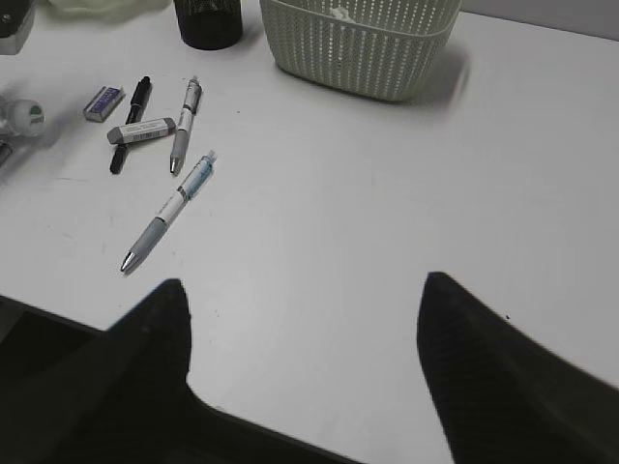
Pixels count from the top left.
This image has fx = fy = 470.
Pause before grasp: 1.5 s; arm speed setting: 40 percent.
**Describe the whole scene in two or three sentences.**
A white tabletop holds a few pens and small blocks on the left, with a grey basket and a dark round container along the far edge. Most of the middle and right of the table is empty. Two dark, blurry gripper fingers reach in from the bottom.

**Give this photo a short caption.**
Pens and a basket on a white table

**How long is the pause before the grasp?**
1.5 s

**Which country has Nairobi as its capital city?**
Kenya

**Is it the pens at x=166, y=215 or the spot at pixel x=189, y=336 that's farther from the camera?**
Between the pens at x=166, y=215 and the spot at pixel x=189, y=336, the one lying at greater depth is the pens at x=166, y=215.

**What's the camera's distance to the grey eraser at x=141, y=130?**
The camera is separated from the grey eraser at x=141, y=130 by 459 mm.

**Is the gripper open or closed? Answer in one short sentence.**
The gripper is open.

